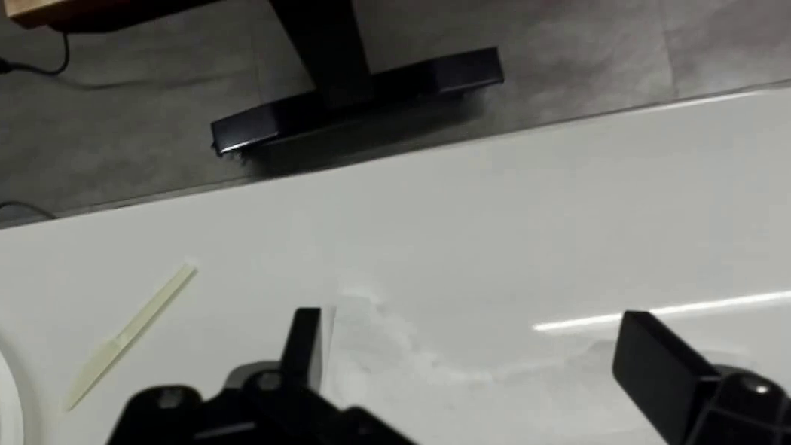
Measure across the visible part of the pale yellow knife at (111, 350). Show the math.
Real size ≈ 14.4 cm
Endpoints: (66, 400), (191, 264)
Apparent size = √((191 − 66)² + (400 − 264)²) = 185 px
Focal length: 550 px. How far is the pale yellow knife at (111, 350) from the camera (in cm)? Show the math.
Depth = focal length × real size / apparent size = 550 × 14.4 / 185 = 42.8 cm
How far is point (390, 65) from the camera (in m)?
1.245
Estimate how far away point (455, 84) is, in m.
1.104
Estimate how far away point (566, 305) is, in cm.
38.8
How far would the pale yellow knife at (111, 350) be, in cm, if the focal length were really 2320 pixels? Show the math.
Depth = focal length × real size / apparent size = 2320 × 14.4 / 185 = 180.6 cm
